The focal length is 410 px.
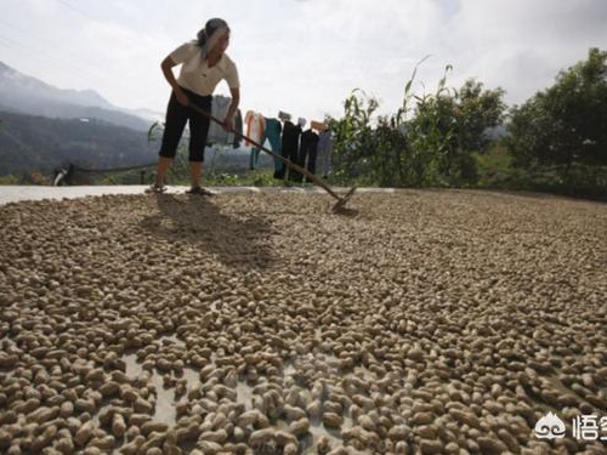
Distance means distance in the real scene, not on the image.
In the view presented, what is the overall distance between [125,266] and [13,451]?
1.29 meters

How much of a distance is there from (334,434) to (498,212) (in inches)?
201

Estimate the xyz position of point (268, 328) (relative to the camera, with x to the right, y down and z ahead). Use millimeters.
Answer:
(-147, 425, 1743)

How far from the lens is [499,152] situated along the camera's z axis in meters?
20.2

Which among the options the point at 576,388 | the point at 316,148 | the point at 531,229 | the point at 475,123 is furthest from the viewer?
the point at 475,123

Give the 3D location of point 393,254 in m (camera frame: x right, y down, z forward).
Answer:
(0.66, 0.20, 3.04)

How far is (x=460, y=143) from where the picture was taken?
11658 mm

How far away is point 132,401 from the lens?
1.25m

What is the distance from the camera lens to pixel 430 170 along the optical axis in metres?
8.45

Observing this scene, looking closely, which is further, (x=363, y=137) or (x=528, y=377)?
(x=363, y=137)

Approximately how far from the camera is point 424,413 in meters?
1.27

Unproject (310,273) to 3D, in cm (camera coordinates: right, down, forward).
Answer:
(4, 27, 246)

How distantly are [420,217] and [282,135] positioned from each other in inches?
138

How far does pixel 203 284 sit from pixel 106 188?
2781mm

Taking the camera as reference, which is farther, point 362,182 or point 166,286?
point 362,182

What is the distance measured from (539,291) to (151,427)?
2306 mm

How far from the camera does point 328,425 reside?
1249 mm

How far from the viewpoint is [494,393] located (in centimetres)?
147

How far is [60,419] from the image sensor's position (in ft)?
3.69

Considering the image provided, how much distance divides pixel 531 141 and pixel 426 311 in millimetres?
14983

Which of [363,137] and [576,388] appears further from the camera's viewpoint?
[363,137]

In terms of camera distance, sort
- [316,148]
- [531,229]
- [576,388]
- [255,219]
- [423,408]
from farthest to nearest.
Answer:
[316,148] → [531,229] → [255,219] → [576,388] → [423,408]

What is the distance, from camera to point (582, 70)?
14.7 m
